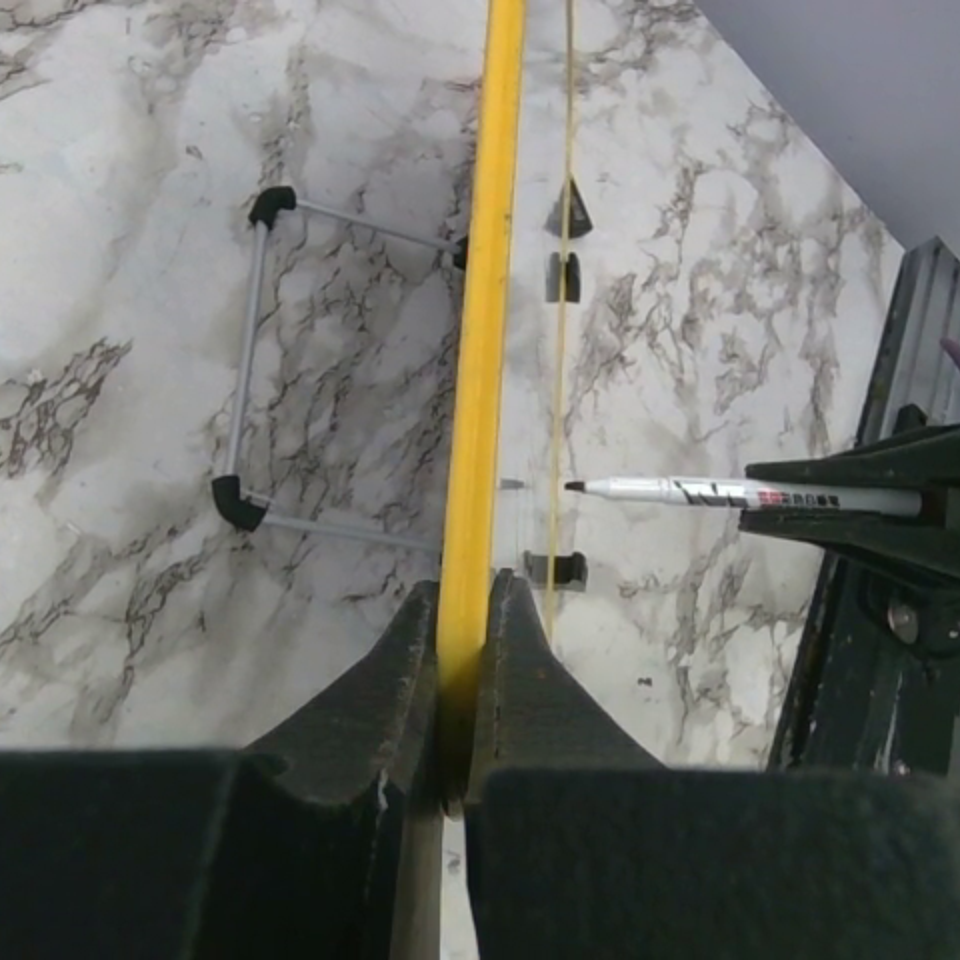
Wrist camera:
Q: Is the gap between the fingertips and the marker smaller than 40 centimetres? (Y/N)
A: Y
